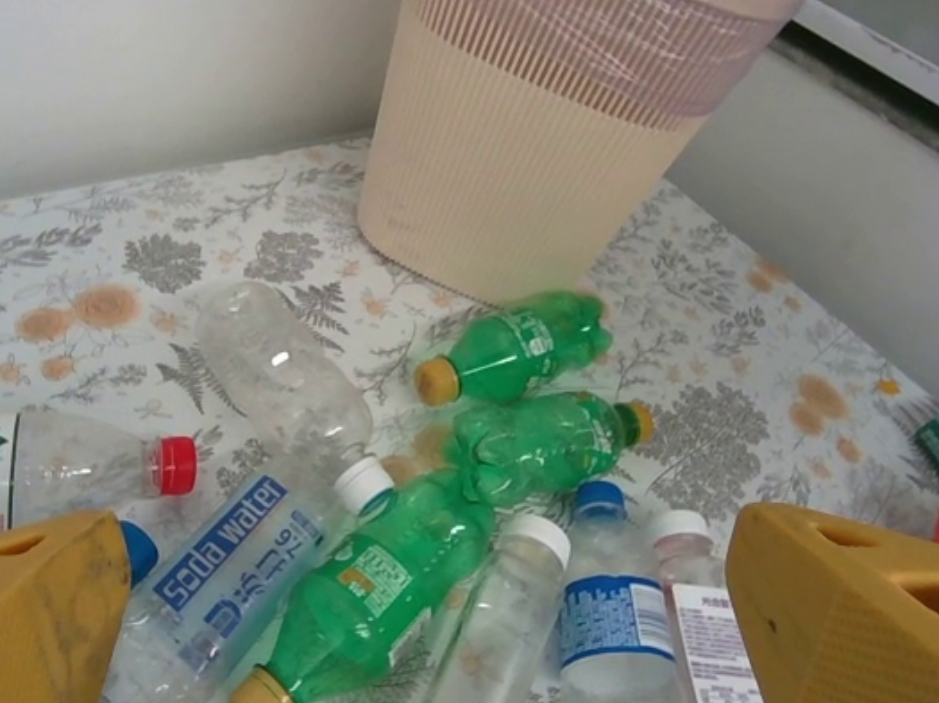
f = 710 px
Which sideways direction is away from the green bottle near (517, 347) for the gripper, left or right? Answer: left
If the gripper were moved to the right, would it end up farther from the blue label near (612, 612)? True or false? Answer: false
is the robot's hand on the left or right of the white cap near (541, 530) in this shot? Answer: left
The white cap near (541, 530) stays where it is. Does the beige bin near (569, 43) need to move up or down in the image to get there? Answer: down
